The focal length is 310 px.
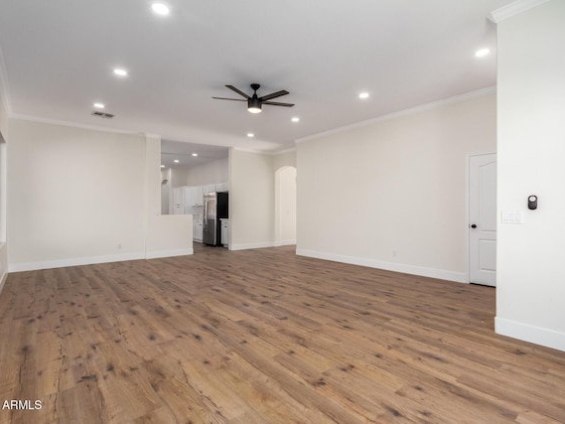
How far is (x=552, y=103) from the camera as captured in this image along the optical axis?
2517mm

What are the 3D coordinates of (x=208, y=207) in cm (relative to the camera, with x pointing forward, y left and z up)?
(971, 235, 16)

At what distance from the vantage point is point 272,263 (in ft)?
21.5

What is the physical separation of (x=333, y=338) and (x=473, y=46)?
11.1 ft

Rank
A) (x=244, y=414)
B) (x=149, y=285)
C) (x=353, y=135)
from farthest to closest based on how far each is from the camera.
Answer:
(x=353, y=135) > (x=149, y=285) > (x=244, y=414)

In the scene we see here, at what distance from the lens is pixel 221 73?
12.9 feet

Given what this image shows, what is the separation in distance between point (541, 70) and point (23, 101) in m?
6.90

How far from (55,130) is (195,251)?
4100 mm

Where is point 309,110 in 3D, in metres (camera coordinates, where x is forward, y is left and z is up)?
(5.39, -0.48, 1.79)

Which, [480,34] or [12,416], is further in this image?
[480,34]

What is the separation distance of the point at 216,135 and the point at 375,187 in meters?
3.82

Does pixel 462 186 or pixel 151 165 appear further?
pixel 151 165

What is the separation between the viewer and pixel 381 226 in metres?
5.83

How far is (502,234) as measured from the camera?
2.79 meters

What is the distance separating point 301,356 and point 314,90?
3615 mm

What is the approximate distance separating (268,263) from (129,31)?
4.70 metres

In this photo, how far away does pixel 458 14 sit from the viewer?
273 cm

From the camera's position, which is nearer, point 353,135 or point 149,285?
point 149,285

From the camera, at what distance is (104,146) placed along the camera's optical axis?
6683mm

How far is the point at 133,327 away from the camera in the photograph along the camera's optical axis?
306 cm

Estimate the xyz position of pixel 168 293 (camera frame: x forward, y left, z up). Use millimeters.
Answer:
(4270, 1582, -1130)

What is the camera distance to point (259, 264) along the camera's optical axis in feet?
21.1

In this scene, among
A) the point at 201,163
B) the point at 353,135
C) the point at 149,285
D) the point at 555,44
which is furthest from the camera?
the point at 201,163
